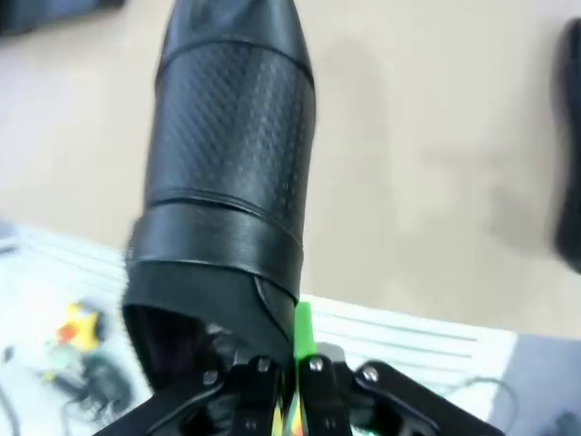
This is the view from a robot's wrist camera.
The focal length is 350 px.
which nearer pixel [380, 199] vs pixel [263, 163]: pixel [263, 163]
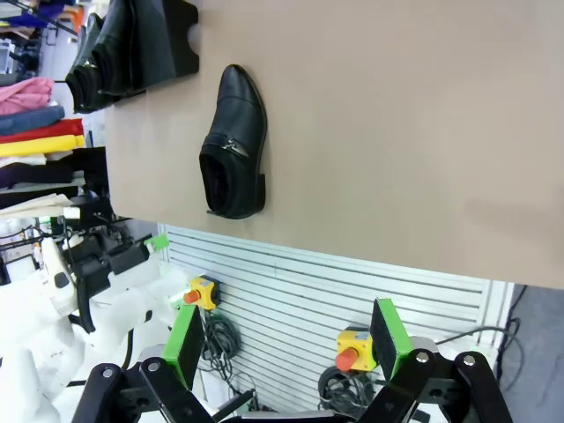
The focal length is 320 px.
which nearer pixel [234, 330] vs pixel [85, 86]: pixel [85, 86]
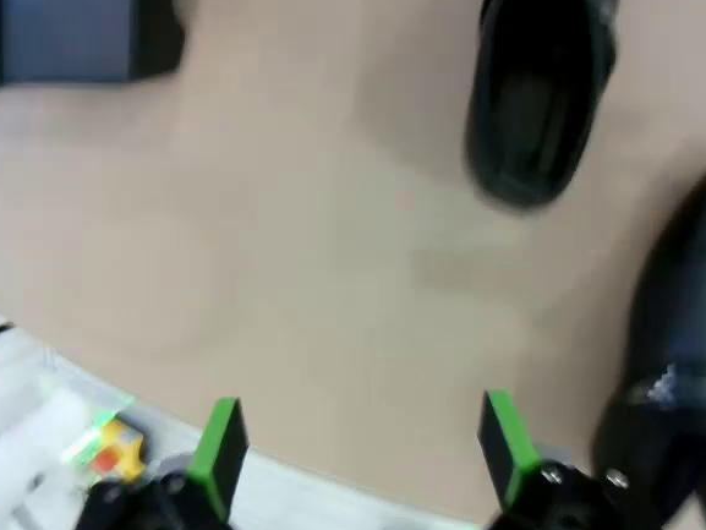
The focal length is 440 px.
which nearer pixel [132, 50] vs pixel [701, 162]: pixel [701, 162]
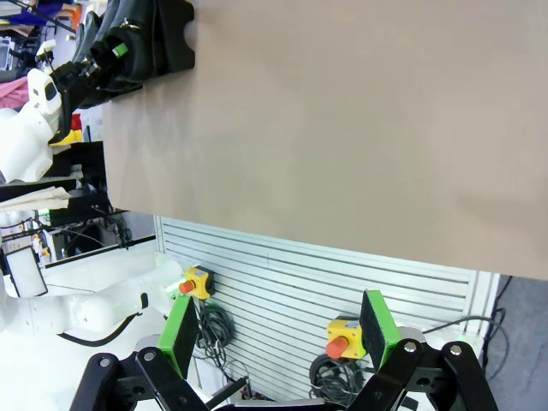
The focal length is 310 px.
which nearer pixel [98, 240] vs pixel [521, 159]: pixel [521, 159]
